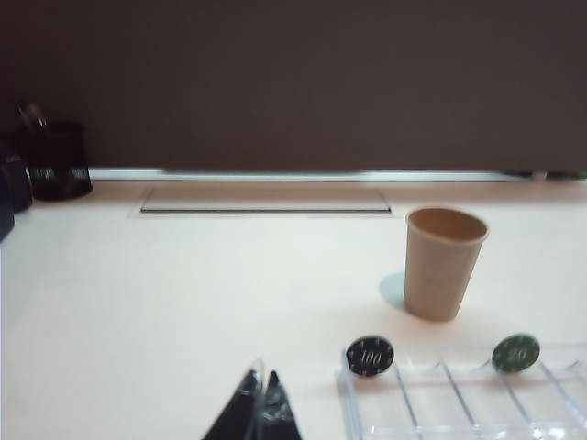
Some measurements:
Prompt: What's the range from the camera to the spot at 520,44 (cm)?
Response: ~65.3 cm

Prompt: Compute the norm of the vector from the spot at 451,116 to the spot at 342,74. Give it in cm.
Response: ~20.0 cm

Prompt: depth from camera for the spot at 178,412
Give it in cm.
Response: ~29.9 cm

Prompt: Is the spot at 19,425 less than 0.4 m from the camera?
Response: yes

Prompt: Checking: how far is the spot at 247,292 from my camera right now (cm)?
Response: ~43.2 cm

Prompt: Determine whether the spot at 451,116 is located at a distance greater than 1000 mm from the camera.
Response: no

